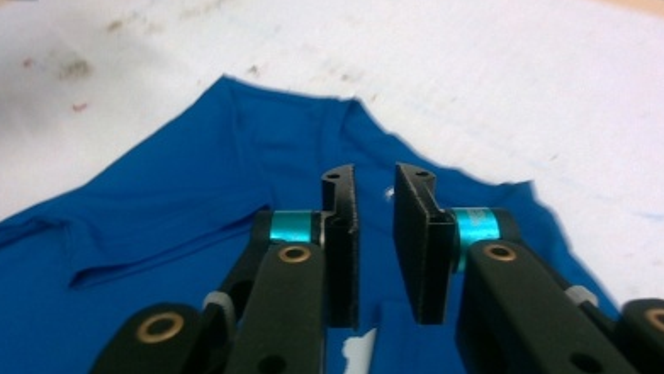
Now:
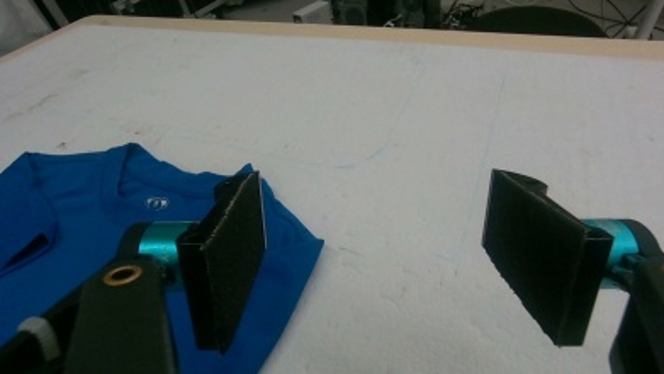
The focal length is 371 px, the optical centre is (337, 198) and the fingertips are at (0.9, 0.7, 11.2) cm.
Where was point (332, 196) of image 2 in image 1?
[638, 257]
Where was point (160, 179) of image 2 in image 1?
[392, 158]
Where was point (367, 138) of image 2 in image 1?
out of view
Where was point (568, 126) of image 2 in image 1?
out of view
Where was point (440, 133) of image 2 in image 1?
out of view
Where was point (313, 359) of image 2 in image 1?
out of view
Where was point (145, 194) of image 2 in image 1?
[376, 176]
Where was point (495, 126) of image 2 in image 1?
out of view
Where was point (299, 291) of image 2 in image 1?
out of view
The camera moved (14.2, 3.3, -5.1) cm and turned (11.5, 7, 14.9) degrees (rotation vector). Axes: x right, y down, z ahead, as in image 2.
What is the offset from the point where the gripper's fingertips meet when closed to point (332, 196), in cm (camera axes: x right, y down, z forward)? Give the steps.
Match in image 1: (638, 257)
Lens distortion: small
Corrected for the turn = (638, 257) rotated by (-11.5, -7, -14.9) degrees = (591, 256)
Disparity in x = 591 - 332 = 259 px
Pixels from centre = 591 - 337 = 254 px
Depth = (focal length · move right - pixels from centre · move ahead) / disparity = (371 · 14.2 - 254 · (-5.1)) / 259 = (5268.2 - (-1295.4)) / 259 = 6563.6 / 259 = 25.3 cm
Right of the camera = (x - centre x) · depth / focal length = (332 - 337) · 25.3 / 371 = -0.3 cm
Down from the camera = (y - centre y) · depth / focal length = (196 - 198) · 25.3 / 371 = -0.1 cm
From the fingertips = (right, down, depth) - fingertips = (-0.3, -0.1, 25.3) - (0.9, 0.7, 11.2) = (-1.2, -0.8, 14.1) cm
Between the fingers? no
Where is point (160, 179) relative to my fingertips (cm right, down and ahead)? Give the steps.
Match in image 1: (392, 158)
Lens distortion: small
Corrected for the turn = (392, 158) rotated by (-11.5, -7, -14.9) degrees = (344, 225)
Disparity in x = 344 - 160 = 184 px
Pixels from centre = 344 - 337 = 7 px
Depth = (focal length · move right - pixels from centre · move ahead) / disparity = (371 · 14.2 - 7 · (-5.1)) / 184 = (5268.2 - (-35.7)) / 184 = 5303.9 / 184 = 28.8 cm
Right of the camera = (x - centre x) · depth / focal length = (160 - 337) · 28.8 / 371 = -13.7 cm
Down from the camera = (y - centre y) · depth / focal length = (179 - 198) · 28.8 / 371 = -1.5 cm
From the fingertips = (right, down, depth) - fingertips = (-13.7, -1.5, 28.8) - (0.9, 0.7, 11.2) = (-14.6, -2.2, 17.6) cm
Between the fingers? no
